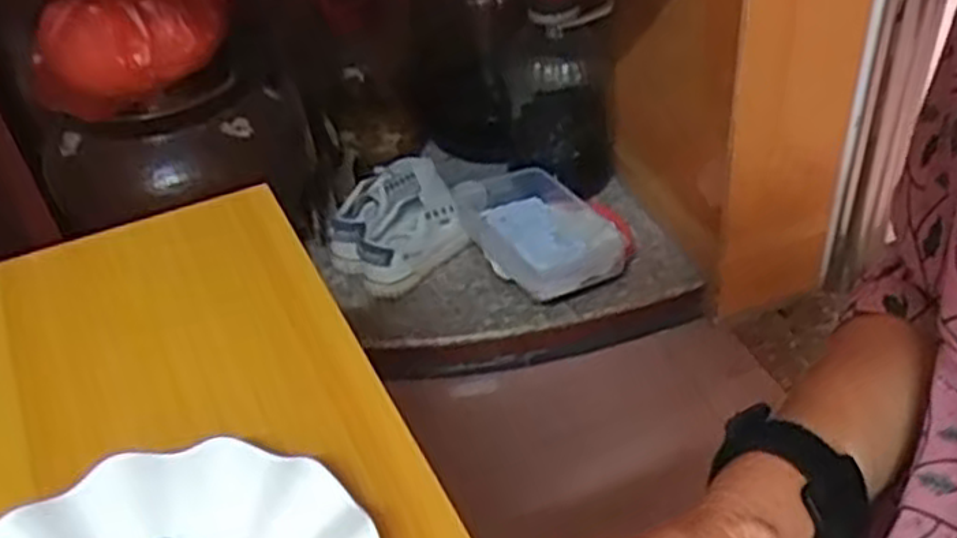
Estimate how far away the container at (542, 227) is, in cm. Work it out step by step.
Opposite edges: (463, 183), (609, 281)
Physical span ≈ 24.5 cm
Span in pixels = √((609 - 463)² + (281 - 183)²) = 176 px
Focal length ≈ 920 px
Distance from the camera = focal length · physical span / span in pixels = 920 · 24.5 / 176 = 128.1 cm
